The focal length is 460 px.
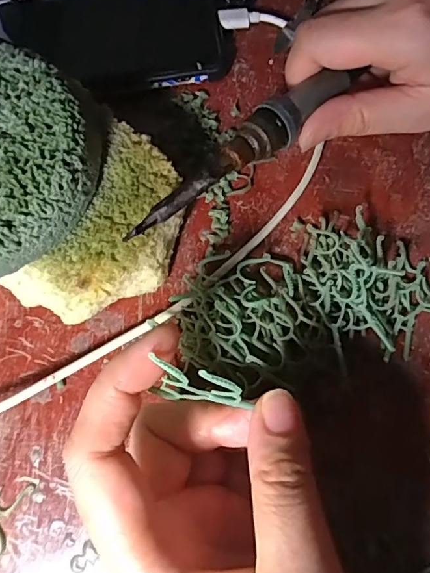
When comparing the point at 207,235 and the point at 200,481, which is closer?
the point at 200,481

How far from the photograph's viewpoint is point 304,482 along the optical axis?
0.143 meters

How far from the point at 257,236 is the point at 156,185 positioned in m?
0.060

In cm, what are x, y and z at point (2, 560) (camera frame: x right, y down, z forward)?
(-8.8, 11.3, 20.6)

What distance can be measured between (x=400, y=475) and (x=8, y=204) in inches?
7.70

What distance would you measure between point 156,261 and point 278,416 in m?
0.093

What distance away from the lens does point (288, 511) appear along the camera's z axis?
13.5cm

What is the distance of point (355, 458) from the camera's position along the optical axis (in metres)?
0.207

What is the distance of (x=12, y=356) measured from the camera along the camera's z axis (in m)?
0.224

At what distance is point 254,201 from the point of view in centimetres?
23.7

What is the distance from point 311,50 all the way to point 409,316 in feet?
0.426

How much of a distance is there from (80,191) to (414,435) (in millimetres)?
178

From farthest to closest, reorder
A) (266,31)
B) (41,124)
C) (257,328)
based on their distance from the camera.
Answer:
(266,31) → (257,328) → (41,124)

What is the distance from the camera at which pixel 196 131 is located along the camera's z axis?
0.801ft

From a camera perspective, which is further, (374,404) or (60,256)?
(374,404)

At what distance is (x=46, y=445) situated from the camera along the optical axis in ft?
0.707

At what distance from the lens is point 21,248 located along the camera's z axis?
17.8 cm

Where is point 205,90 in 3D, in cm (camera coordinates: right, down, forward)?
(-0.5, -11.2, 25.2)

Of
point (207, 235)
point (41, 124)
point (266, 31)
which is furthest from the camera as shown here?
point (266, 31)

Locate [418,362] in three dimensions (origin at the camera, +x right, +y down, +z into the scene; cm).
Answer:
(9.5, 3.4, 21.5)

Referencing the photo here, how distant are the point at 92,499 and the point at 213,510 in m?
0.052

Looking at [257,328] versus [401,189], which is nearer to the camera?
[257,328]

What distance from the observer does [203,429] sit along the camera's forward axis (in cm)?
17.0
